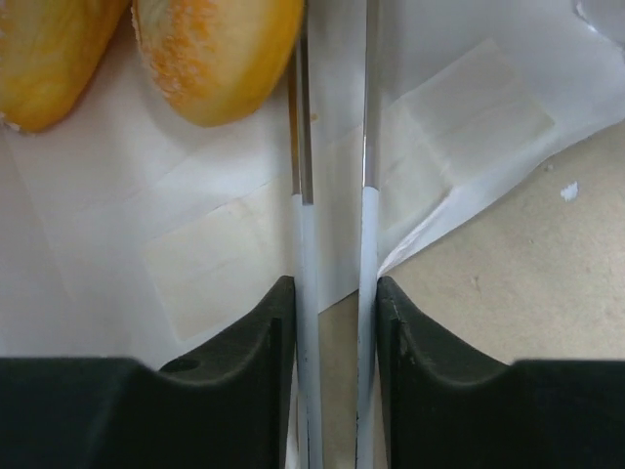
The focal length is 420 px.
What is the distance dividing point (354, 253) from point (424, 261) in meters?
0.026

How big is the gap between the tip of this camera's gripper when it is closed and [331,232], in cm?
2.0

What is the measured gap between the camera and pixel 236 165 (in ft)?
0.545

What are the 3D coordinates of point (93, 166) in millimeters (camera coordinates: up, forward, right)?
(29, 184, -92)

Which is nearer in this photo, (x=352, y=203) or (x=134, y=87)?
(x=352, y=203)

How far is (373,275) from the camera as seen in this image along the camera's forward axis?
14.9 cm

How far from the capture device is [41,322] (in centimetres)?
17.9

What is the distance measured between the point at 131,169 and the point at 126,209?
1.7cm

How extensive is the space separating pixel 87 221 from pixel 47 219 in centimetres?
2.0

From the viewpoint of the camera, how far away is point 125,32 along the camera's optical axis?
187mm

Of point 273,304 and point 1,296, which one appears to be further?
point 1,296

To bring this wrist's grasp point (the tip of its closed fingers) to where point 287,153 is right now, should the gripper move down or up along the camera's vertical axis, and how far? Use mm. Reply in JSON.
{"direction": "up", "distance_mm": 49}

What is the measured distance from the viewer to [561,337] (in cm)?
13.7

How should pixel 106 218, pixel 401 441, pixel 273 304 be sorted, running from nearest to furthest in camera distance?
pixel 401 441
pixel 273 304
pixel 106 218

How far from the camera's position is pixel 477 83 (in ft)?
0.496

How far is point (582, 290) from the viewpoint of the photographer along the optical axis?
13.8 centimetres

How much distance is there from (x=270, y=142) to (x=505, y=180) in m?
0.088

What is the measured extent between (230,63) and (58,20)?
0.069 m

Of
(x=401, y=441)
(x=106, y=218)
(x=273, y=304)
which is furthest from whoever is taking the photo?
(x=106, y=218)

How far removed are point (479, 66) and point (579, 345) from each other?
0.344 ft

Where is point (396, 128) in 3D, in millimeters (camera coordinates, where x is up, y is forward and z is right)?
(39, 155, 32)

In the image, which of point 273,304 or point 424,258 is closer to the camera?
point 273,304

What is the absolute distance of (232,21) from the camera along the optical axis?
5.04 inches

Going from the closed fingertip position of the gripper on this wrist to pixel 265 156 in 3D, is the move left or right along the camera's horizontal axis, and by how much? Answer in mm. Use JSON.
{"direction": "left", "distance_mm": 27}

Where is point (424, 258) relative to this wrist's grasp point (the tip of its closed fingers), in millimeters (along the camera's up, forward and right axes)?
(9, 1, 31)

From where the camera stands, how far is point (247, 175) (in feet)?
0.540

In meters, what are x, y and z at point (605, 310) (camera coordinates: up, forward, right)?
(-0.026, 0.135, 0.100)
